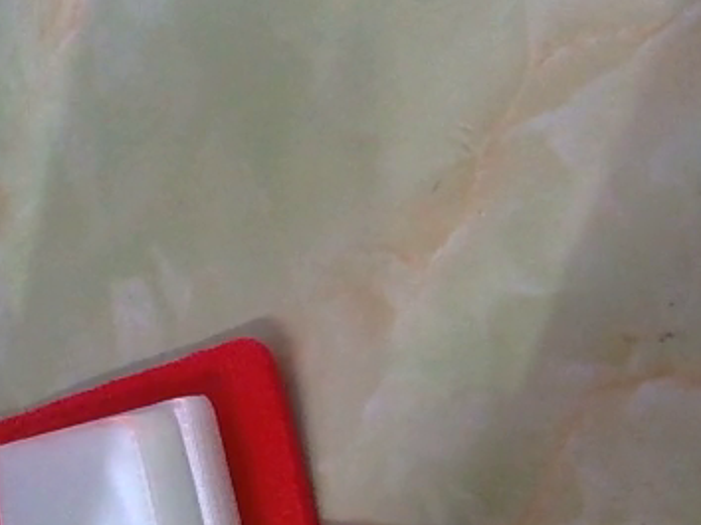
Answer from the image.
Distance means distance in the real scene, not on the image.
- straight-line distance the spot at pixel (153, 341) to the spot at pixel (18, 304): 1.9 in
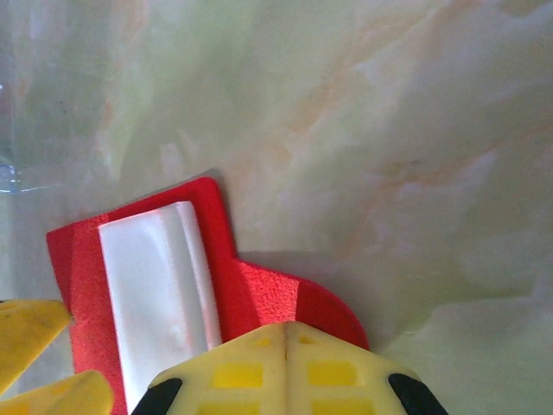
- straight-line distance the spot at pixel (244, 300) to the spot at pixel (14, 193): 10.0 in
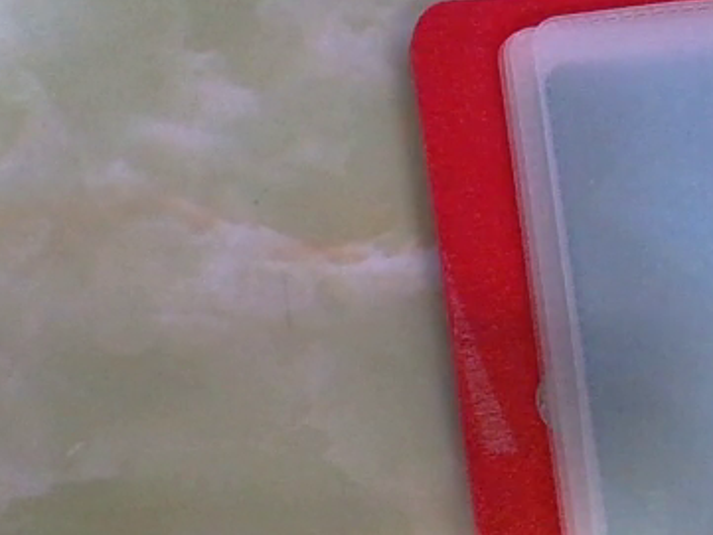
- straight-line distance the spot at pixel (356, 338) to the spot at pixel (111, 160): 1.6 in
